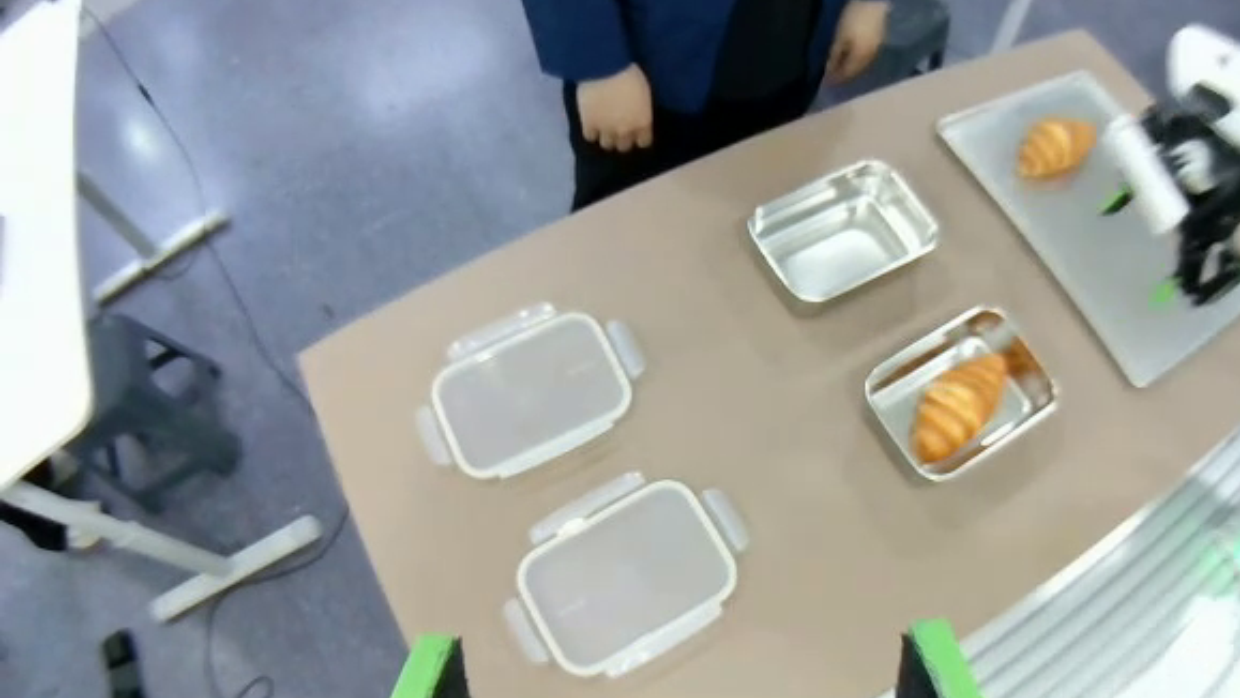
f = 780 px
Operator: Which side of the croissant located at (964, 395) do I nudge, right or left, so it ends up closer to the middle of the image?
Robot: right
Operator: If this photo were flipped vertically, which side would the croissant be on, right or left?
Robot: right
